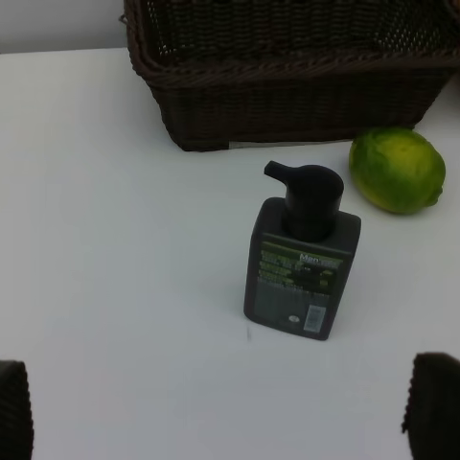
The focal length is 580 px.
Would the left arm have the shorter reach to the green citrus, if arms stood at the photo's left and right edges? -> no
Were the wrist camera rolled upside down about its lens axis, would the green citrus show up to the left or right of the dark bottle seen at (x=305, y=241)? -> left
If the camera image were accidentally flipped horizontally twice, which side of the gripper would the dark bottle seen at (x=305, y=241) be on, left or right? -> right
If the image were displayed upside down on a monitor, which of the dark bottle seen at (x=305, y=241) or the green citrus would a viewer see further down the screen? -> the green citrus
